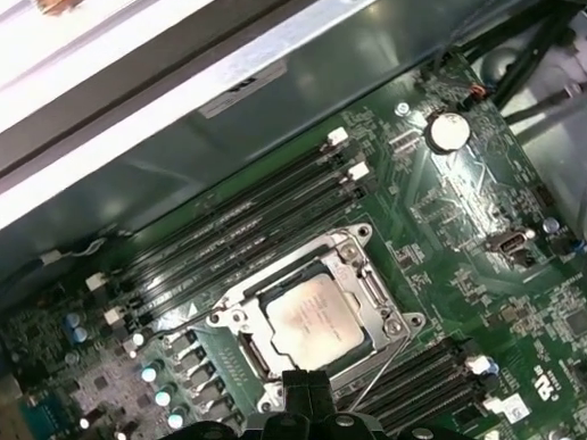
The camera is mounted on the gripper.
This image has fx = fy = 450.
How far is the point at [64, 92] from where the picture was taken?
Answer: 9.7 cm
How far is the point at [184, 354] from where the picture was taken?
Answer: 24.4 cm
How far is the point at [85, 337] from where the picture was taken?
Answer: 24.2 cm
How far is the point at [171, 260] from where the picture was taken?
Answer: 24.6 cm
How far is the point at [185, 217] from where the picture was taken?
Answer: 24.7 cm
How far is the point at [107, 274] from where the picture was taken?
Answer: 23.7 cm
